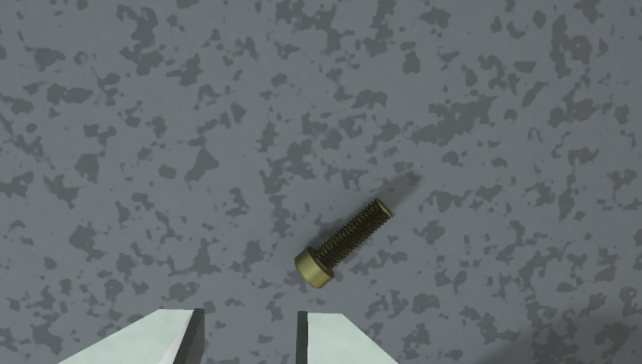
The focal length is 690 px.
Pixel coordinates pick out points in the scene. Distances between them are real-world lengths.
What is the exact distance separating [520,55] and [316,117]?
3.68 inches

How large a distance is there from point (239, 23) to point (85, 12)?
62 millimetres

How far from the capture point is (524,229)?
337mm

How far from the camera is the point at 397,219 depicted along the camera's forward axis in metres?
0.327

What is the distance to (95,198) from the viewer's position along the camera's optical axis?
12.11 inches

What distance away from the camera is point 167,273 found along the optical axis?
1.064 feet

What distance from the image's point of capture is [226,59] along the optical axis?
292 millimetres

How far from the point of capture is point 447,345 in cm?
35.6

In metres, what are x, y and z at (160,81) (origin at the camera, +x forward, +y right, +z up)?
(0.292, -0.068, 0.043)

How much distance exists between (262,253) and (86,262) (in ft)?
0.266

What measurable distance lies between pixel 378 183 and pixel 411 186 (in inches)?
0.62

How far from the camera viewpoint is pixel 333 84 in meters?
0.301

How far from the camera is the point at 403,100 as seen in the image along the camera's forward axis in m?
0.307

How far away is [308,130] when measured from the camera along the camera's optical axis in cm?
30.7

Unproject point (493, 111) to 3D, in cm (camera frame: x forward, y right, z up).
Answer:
(31.3, 7.7, 3.2)

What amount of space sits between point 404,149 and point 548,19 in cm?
8.3

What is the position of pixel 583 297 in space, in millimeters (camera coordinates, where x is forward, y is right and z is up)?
(354, 132, -58)

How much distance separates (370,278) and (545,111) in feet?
0.368
